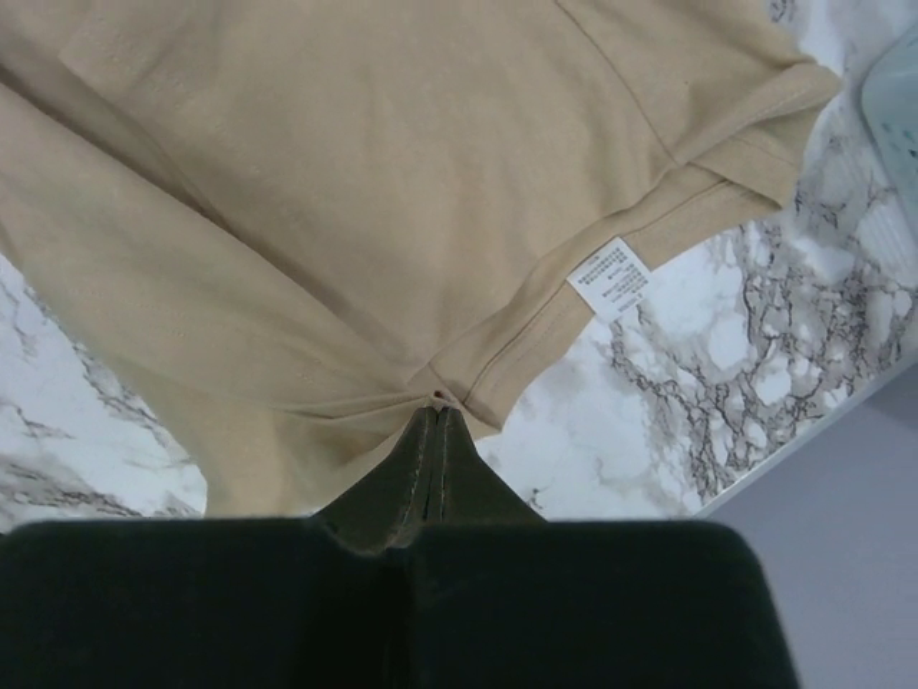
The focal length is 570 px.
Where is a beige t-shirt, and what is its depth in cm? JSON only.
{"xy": [332, 201], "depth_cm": 22.5}
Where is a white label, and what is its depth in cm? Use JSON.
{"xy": [617, 277], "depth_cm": 25.7}
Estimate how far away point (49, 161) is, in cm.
18.8
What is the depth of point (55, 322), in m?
0.23
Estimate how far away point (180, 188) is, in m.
0.22
